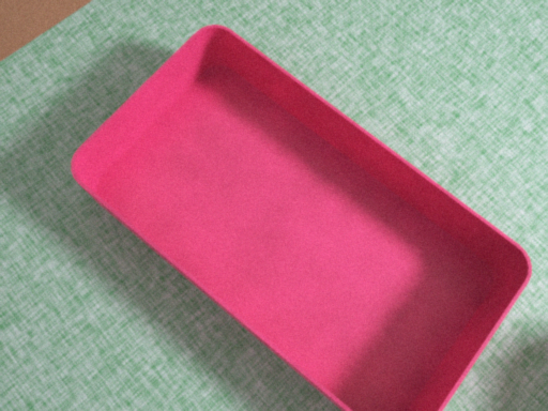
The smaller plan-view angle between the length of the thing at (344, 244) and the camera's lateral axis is 39 deg.
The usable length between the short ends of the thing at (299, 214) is 11 inches.
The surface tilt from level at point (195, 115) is 0 deg.
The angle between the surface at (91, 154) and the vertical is 0 deg.
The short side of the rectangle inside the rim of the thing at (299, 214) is 6 inches.
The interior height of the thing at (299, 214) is 2 inches.
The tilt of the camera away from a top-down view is 16 deg.
